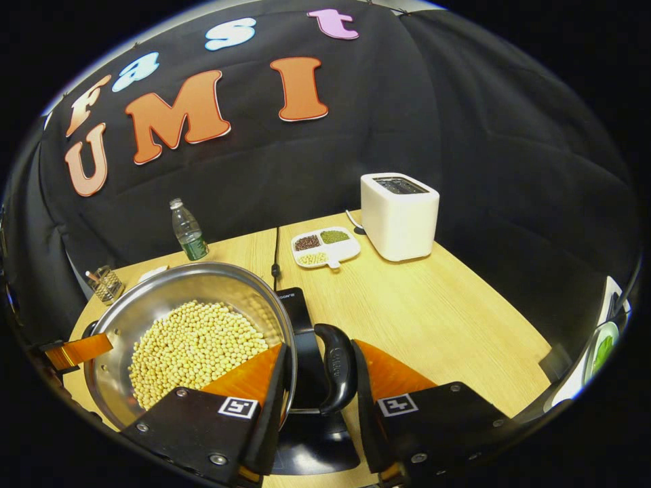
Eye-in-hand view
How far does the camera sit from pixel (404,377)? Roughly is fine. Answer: 9 cm
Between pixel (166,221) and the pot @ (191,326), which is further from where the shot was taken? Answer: pixel (166,221)
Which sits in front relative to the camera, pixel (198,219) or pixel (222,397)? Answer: pixel (222,397)
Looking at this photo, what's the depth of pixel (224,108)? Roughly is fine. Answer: 46 cm
